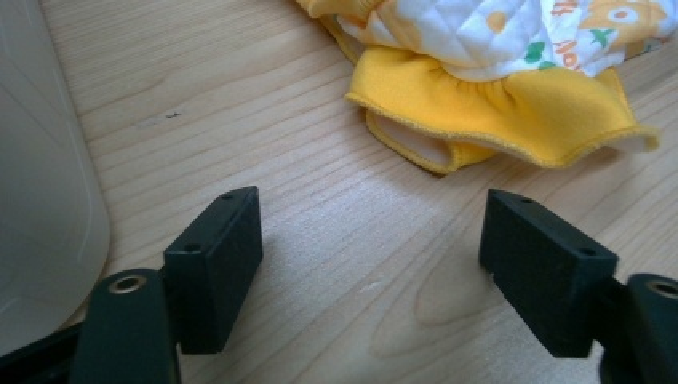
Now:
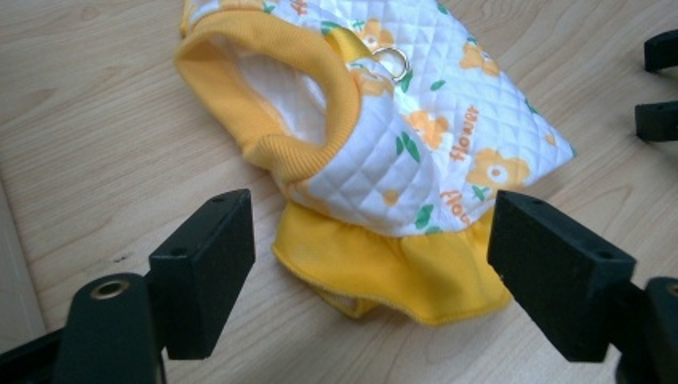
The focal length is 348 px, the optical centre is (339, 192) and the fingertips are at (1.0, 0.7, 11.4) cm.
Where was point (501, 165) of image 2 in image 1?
[627, 7]
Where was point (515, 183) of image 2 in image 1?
[648, 25]
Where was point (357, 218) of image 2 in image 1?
[453, 47]
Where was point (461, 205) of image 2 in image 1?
[575, 54]
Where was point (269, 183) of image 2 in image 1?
[336, 50]
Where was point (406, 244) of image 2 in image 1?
[515, 80]
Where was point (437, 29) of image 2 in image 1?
out of view
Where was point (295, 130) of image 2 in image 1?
out of view
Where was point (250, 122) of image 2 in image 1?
out of view
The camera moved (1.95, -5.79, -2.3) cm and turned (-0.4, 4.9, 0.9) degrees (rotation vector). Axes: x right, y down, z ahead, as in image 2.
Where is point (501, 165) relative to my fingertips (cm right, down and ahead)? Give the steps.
Match in image 1: (627, 7)
Lens distortion: small
Corrected for the turn = (627, 7) rotated by (0.4, -4.9, -0.9) degrees = (578, 12)
Shift in y = 12 - 165 = -153 px
Pixels from centre = 12 - 192 = -180 px
Depth = (focal length * move down - pixels from centre * move ahead) / shift = (348 * (-5.79) - (-180) * (-2.3)) / (-153) = (-2014.92 - 414) / (-153) = -2428.92 / (-153) = 15.9 cm
Right of the camera = (x - centre x) * depth / focal length = (501 - 339) * 15.9 / 348 = 7.4 cm
Down from the camera = (y - centre y) * depth / focal length = (165 - 192) * 15.9 / 348 = -1.2 cm
Offset = (right, down, depth) - fingertips = (7.4, -1.2, 15.9) - (1.0, 0.7, 11.4) = (6.4, -1.9, 4.5) cm
Would closing now pinch that exact spot? no
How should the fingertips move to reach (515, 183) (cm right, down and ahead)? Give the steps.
Match in image 1: (648, 25)
Lens distortion: small
Corrected for the turn = (648, 25) rotated by (0.4, -4.9, -0.9) degrees = (597, 29)
Shift in y = 29 - 183 = -154 px
Pixels from centre = 29 - 192 = -163 px
Depth = (focal length * move down - pixels from centre * move ahead) / shift = (348 * (-5.79) - (-163) * (-2.3)) / (-154) = (-2014.92 - 374.9) / (-154) = -2389.82 / (-154) = 15.5 cm
Right of the camera = (x - centre x) * depth / focal length = (515 - 339) * 15.5 / 348 = 7.8 cm
Down from the camera = (y - centre y) * depth / focal length = (183 - 192) * 15.5 / 348 = -0.4 cm
Offset = (right, down, depth) - fingertips = (7.8, -0.4, 15.5) - (1.0, 0.7, 11.4) = (6.8, -1.1, 4.1) cm
Would closing now pinch that exact spot? no
